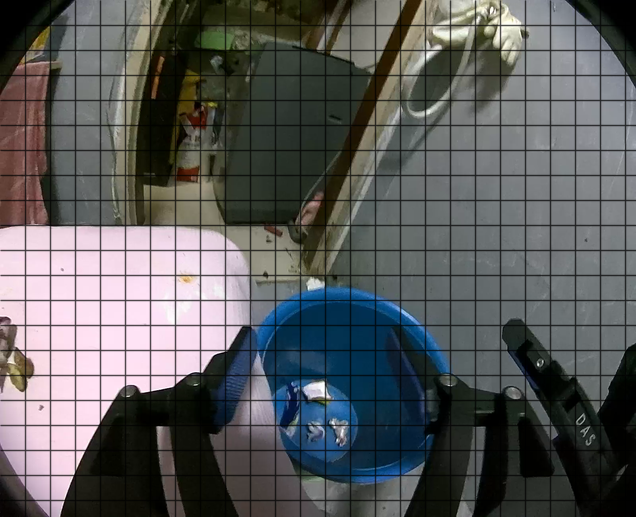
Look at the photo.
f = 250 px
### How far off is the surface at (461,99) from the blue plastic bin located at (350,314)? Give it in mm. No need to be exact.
679 mm.

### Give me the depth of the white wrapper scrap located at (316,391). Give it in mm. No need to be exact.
457 mm.

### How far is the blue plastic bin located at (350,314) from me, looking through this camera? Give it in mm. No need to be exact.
367 mm.

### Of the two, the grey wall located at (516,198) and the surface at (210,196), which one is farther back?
The surface at (210,196).

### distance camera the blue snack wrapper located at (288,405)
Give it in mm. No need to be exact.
432 mm.

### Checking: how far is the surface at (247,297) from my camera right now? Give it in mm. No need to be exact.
210 mm.

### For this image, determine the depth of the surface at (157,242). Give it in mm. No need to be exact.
191 mm.

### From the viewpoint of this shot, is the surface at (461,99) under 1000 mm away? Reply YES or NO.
YES.

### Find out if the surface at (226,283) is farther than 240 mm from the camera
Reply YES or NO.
NO.

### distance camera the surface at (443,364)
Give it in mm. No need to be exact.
296 mm.

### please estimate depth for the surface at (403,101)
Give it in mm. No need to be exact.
485 mm.

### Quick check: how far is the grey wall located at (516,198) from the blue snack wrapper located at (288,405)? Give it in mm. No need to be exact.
681 mm.

